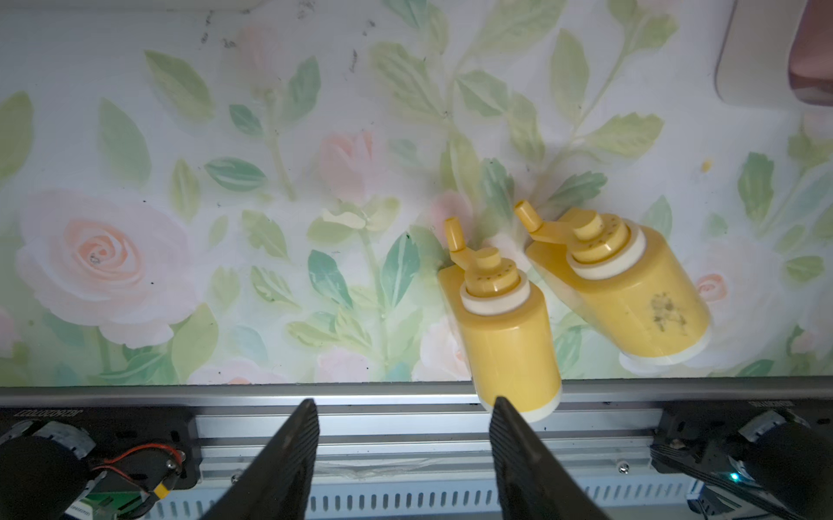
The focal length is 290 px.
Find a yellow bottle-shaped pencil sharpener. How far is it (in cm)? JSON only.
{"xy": [499, 306], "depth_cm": 14.1}
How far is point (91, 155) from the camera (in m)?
0.183
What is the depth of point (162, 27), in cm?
16.8
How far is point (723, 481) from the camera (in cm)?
24.7
